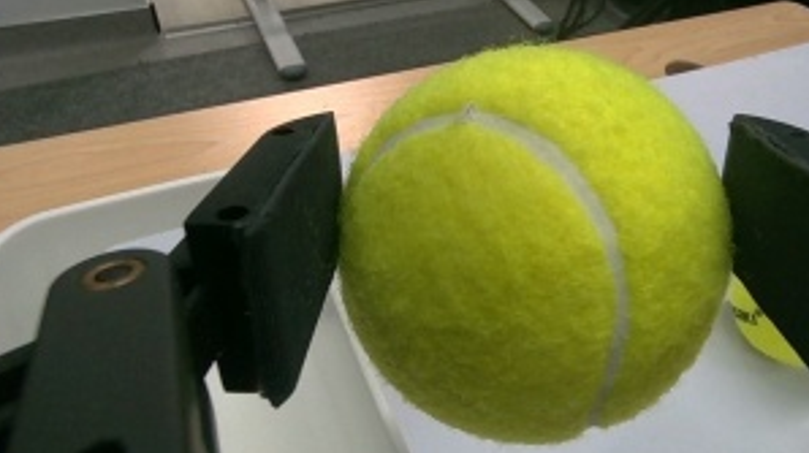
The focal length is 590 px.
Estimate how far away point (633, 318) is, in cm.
8.7
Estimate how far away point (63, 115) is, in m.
1.33
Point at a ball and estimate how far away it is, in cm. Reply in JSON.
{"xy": [517, 234], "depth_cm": 8.3}
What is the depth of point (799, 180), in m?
0.09
